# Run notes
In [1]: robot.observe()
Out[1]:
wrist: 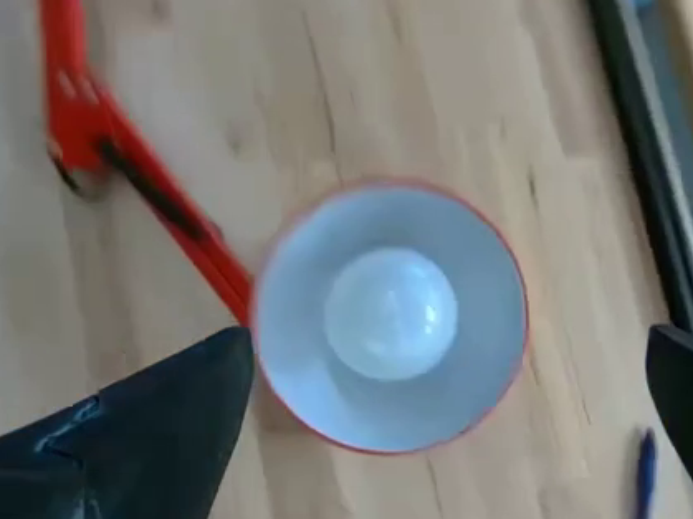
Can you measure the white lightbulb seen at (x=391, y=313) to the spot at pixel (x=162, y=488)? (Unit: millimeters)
157 mm.
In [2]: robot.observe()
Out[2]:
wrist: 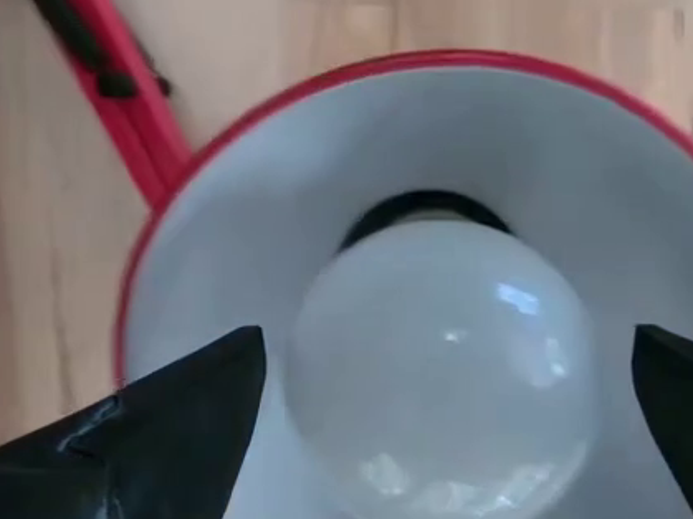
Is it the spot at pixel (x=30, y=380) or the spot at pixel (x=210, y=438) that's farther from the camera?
The spot at pixel (x=30, y=380).
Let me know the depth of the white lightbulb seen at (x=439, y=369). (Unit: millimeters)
89 mm.
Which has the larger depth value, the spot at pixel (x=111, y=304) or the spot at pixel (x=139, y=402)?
The spot at pixel (x=111, y=304).
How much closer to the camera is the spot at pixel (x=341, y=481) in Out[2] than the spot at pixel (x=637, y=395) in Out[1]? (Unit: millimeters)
291 mm.
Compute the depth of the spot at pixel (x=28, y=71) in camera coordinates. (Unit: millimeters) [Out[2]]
206 mm.
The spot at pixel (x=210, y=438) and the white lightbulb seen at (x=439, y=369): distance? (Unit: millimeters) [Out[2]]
38 mm.
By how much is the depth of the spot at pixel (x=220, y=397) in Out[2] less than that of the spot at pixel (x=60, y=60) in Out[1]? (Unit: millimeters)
246 mm.
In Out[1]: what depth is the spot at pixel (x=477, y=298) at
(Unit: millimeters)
232 mm.
